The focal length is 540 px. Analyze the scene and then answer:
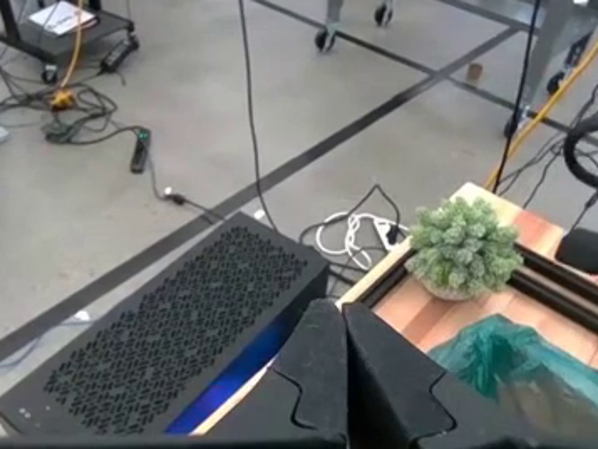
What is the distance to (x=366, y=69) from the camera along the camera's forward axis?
9.908 ft

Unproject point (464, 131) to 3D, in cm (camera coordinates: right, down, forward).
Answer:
(79.7, -44.7, 261.9)

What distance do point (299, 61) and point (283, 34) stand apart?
0.340m

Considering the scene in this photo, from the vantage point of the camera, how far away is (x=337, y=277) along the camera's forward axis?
1.811m

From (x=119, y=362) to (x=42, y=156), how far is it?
164.1cm

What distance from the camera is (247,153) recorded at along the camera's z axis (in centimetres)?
236.6

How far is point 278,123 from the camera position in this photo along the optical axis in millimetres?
2558

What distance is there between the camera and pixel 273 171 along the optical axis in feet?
7.465

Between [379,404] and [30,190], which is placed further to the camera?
[30,190]

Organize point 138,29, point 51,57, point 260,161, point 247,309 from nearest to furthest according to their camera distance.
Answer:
1. point 247,309
2. point 260,161
3. point 51,57
4. point 138,29

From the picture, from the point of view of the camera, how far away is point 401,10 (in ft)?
12.050

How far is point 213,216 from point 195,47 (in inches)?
56.45

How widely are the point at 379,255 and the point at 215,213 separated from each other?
0.638 meters

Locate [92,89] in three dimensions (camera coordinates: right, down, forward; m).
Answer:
(-1.011, -0.661, 2.664)

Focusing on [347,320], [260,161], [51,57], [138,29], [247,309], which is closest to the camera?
[347,320]

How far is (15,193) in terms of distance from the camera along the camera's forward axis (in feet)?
6.813

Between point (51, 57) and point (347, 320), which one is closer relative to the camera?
point (347, 320)

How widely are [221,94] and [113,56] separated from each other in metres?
0.630

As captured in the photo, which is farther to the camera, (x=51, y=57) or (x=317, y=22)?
(x=317, y=22)

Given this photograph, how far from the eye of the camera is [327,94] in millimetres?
2781

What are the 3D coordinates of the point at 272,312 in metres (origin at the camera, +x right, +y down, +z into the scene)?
(-0.050, 0.164, 1.010)

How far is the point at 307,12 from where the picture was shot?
346.6cm

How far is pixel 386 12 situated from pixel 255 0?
0.877 meters
